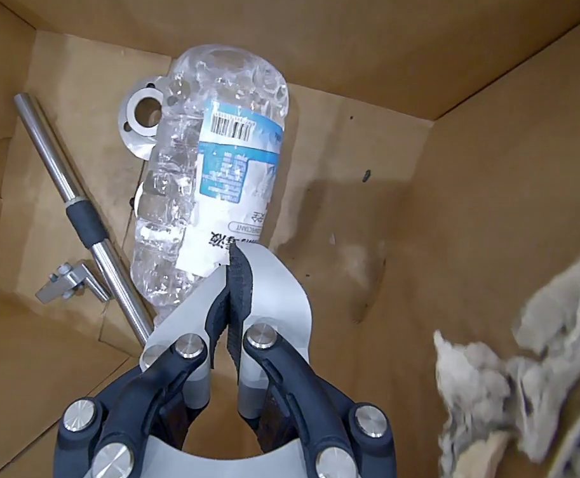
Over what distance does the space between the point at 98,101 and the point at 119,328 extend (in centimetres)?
17.9

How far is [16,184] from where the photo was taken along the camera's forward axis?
21.6 cm

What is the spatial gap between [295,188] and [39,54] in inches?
8.89

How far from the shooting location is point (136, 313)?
0.214 meters

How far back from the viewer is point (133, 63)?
0.211 metres

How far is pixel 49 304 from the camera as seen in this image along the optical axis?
0.734 ft

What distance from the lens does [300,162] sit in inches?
8.96

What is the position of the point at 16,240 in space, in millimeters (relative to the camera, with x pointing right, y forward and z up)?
(-231, 220, 0)

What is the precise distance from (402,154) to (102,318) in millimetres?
263

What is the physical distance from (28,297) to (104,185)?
0.402ft

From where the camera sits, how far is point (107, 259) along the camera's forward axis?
0.688 feet

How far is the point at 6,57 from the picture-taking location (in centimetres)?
19.1

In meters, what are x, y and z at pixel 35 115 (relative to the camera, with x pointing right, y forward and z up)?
(-0.192, 0.202, 0.095)

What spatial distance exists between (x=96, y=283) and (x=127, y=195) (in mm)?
73

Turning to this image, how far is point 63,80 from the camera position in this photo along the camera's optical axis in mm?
211

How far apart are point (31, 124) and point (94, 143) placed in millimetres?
48

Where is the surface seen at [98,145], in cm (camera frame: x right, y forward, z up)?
(-14.8, 21.5, 7.2)

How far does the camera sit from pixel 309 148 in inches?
8.95
